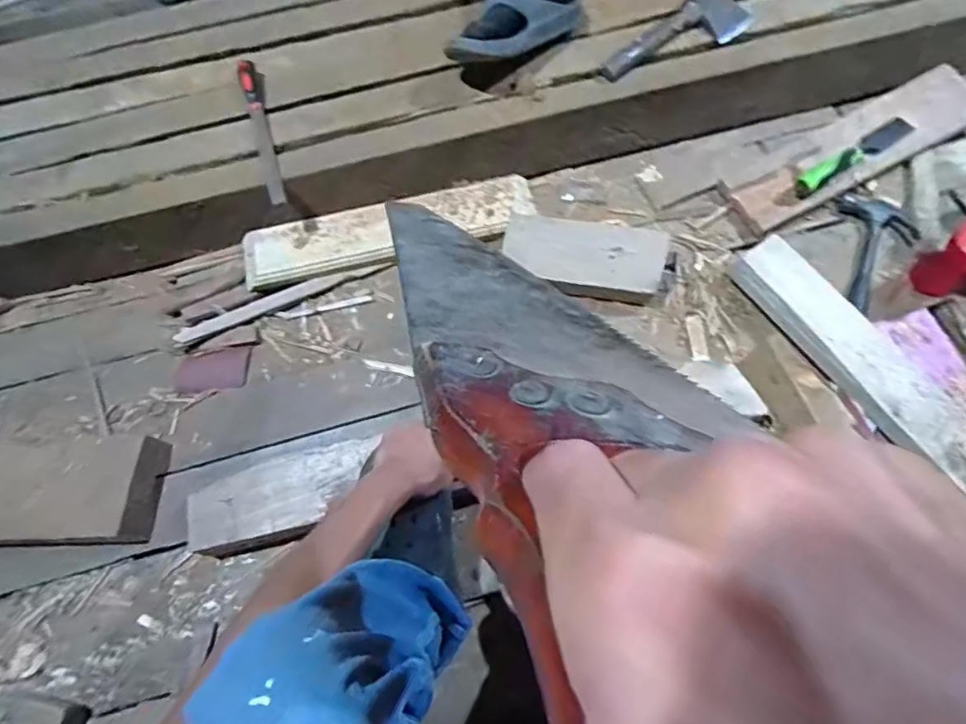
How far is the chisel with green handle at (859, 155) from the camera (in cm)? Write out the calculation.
Edge pixels: (794, 191), (908, 122)
True size ≈ 21.4 cm
Size in the image = √((908 - 794)² + (191 - 122)²) = 133 px
Focal length ≈ 550 px
Distance from the camera = focal length × true size / size in the image = 550 × 21.4 / 133 = 88.5 cm
